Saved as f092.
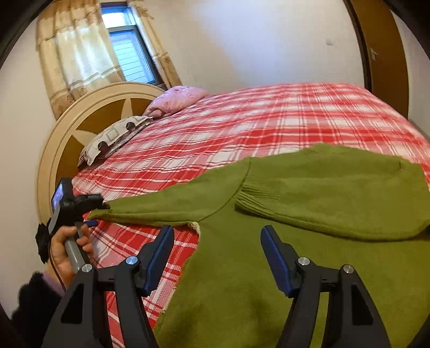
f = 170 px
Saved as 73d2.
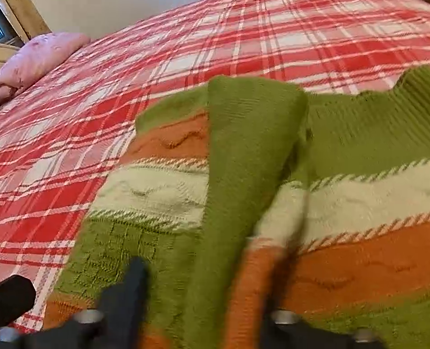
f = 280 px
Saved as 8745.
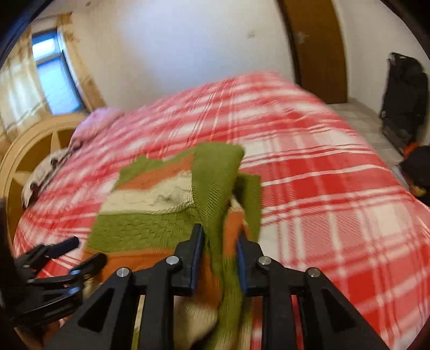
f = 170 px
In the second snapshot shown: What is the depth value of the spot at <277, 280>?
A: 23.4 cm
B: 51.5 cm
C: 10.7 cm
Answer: C
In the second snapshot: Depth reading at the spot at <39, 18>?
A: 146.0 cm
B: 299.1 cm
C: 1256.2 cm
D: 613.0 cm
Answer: A
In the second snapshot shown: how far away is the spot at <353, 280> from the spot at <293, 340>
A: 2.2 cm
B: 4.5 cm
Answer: B
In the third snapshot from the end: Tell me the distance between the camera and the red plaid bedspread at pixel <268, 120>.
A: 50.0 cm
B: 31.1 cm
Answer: A
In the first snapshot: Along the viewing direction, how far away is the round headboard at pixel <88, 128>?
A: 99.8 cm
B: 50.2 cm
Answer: A
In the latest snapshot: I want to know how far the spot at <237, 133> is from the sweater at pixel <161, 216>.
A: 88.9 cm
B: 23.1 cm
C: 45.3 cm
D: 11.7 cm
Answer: B
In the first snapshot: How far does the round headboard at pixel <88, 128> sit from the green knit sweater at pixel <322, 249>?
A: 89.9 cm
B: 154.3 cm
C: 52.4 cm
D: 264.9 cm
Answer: B
